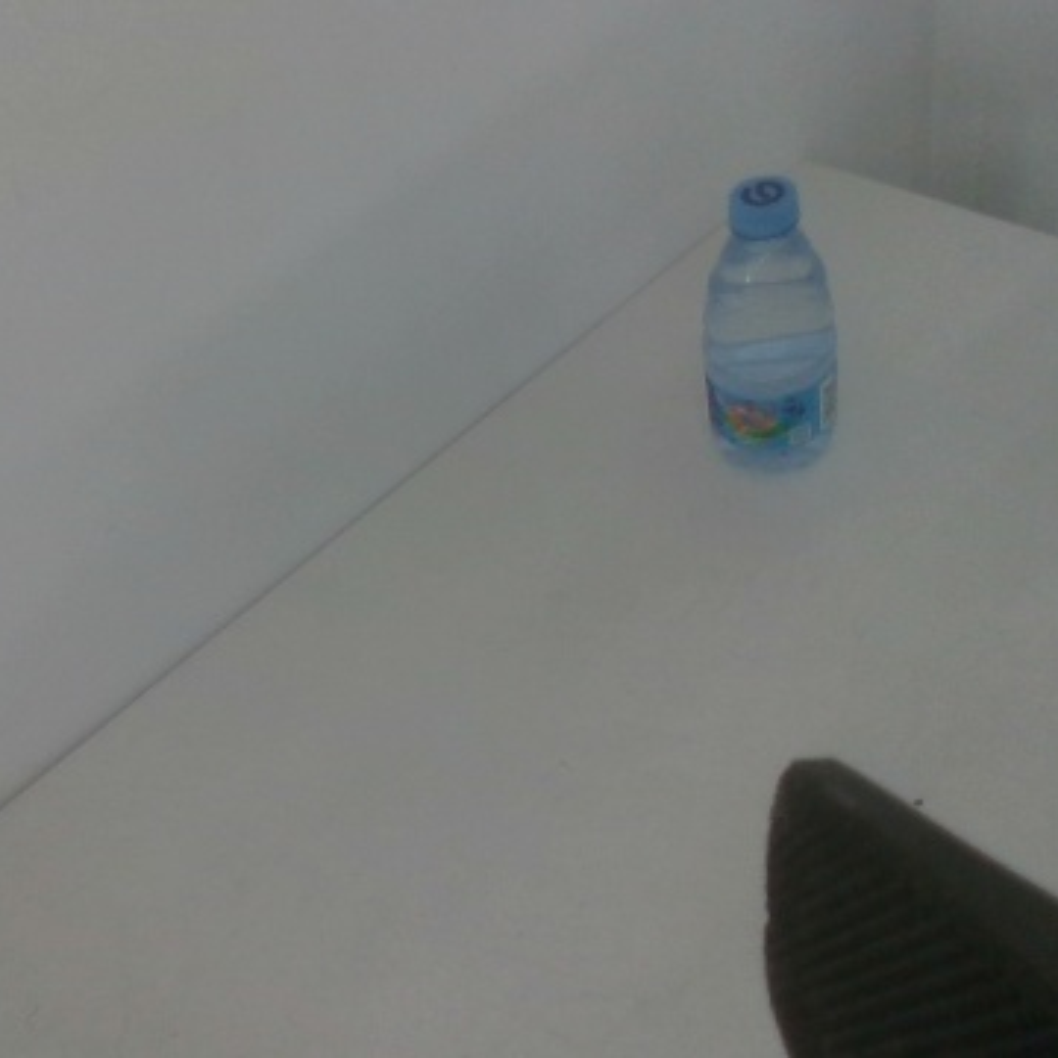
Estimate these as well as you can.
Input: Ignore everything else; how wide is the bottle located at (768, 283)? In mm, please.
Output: Around 62 millimeters across.
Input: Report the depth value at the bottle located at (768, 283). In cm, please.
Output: It's roughly 64.1 centimeters from the lens.
